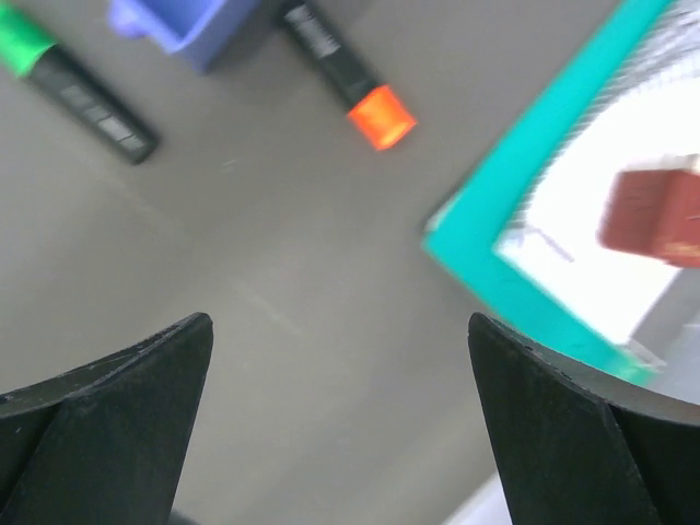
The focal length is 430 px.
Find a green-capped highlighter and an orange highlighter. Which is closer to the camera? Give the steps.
Green-capped highlighter: pixel (33, 55), depth ~ 24.0 cm
Orange highlighter: pixel (377, 114), depth ~ 27.4 cm
Depths: 24.0 < 27.4
Answer: green-capped highlighter
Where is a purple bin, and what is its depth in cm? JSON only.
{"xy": [202, 26], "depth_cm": 19.9}
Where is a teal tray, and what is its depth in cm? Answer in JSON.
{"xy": [463, 234], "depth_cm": 30.8}
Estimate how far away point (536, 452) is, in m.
0.097
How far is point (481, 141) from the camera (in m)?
0.307
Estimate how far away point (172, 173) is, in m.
0.282
